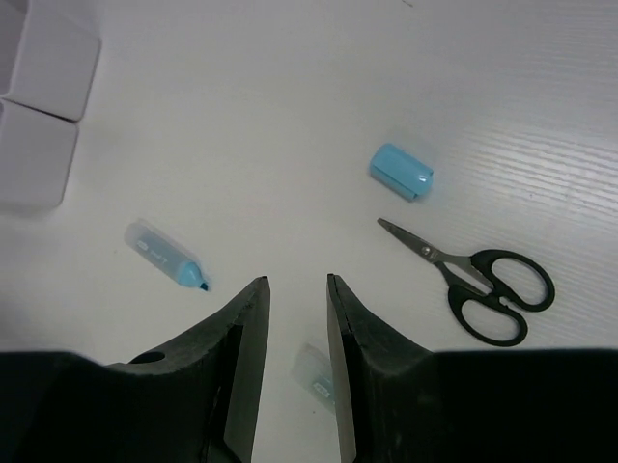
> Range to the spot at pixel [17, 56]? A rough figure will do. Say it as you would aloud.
Thirty-three centimetres
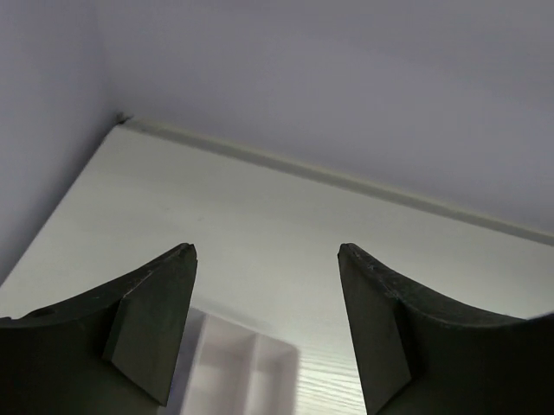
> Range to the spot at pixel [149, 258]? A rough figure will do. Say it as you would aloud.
Forty-three centimetres
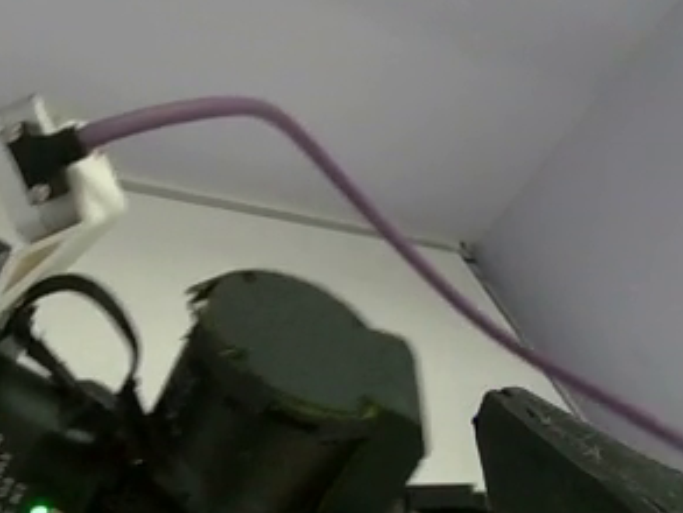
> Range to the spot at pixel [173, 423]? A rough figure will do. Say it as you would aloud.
Twenty-three centimetres
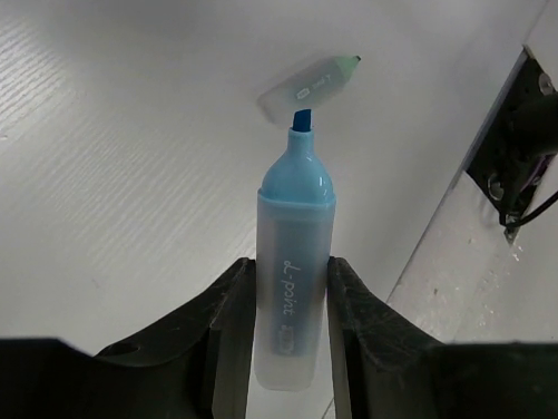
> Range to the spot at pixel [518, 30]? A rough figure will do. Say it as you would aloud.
Fifty-one centimetres
